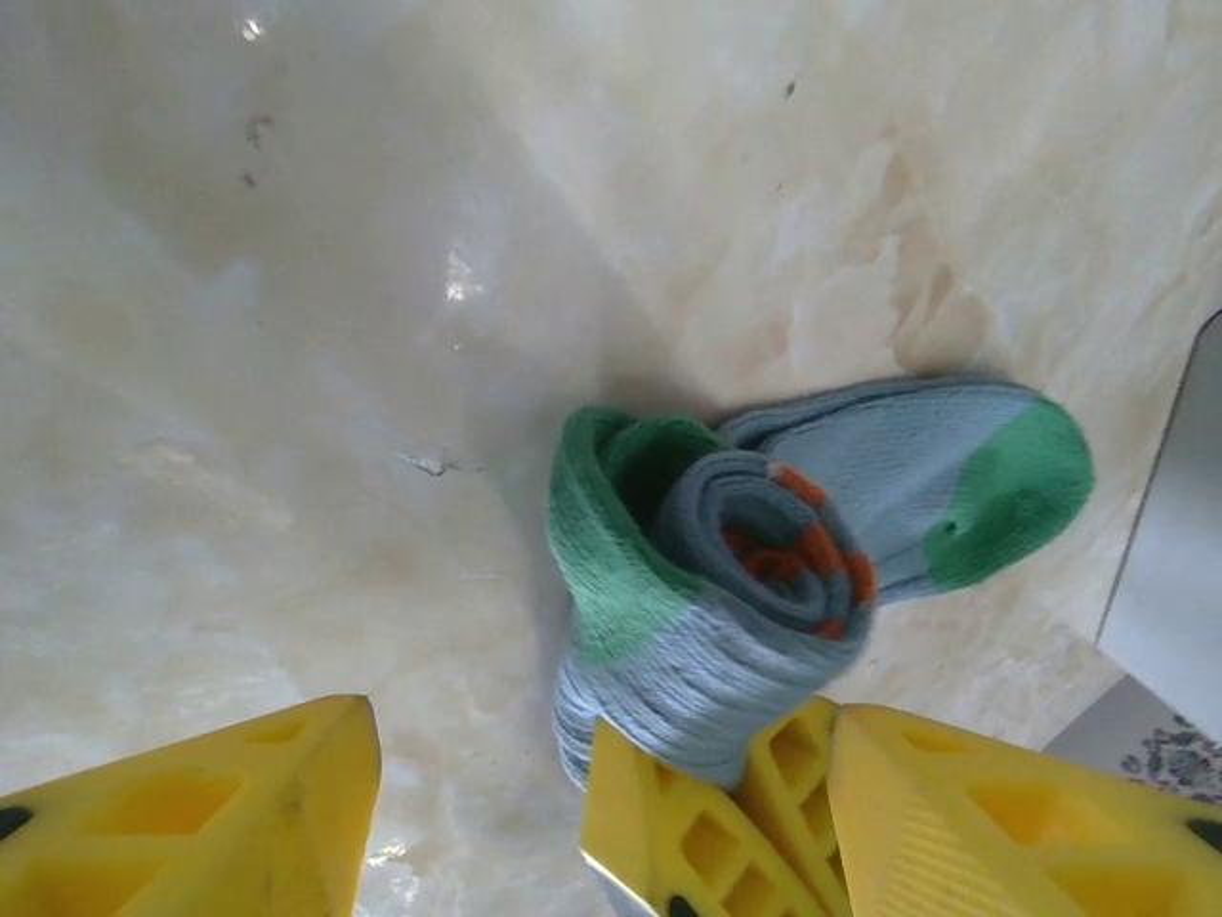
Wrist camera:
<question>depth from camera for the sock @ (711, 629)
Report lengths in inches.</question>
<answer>I'd estimate 4.4 in.</answer>
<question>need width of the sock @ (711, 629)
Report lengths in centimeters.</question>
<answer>Roughly 5.0 cm.</answer>
